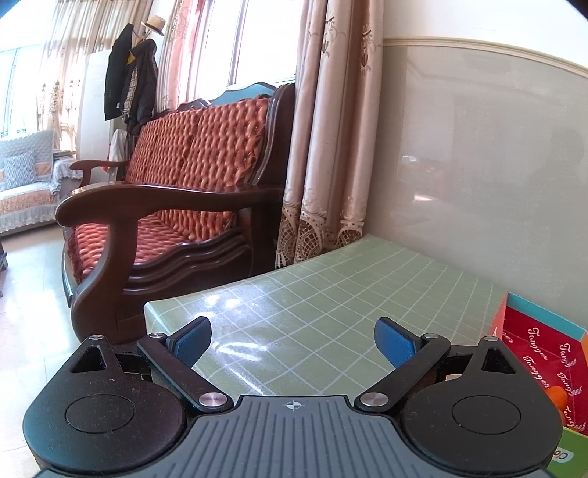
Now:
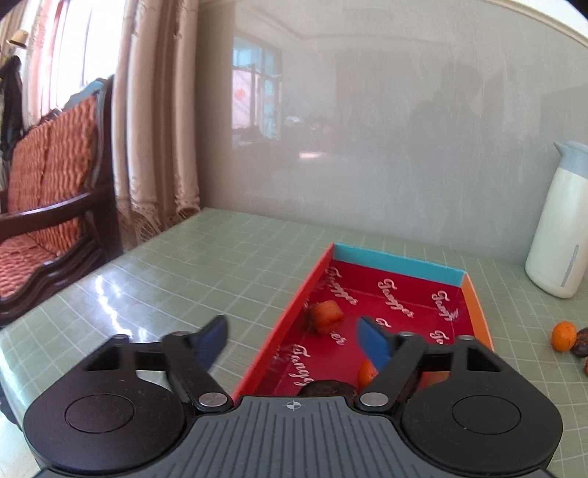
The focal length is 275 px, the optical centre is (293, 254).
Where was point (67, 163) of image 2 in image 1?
[223, 155]
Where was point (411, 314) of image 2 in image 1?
[545, 358]
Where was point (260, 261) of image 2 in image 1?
[438, 294]
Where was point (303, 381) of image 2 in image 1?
hidden
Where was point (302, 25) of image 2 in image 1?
[477, 87]
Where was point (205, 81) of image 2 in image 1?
[383, 116]
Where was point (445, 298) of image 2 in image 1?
[568, 349]
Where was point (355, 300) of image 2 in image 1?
[511, 340]
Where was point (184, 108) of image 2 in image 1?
[367, 137]
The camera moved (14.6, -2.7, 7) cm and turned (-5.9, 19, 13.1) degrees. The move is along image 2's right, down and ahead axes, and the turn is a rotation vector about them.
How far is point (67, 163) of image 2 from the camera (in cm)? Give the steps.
Match in image 1: (223, 155)
Lens distortion: too large to triangulate
Depth by eye: about 59.6 cm
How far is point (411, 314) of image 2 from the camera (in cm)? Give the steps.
Match in image 1: (545, 358)
Lens distortion: too large to triangulate
Depth by eye: about 29.1 cm
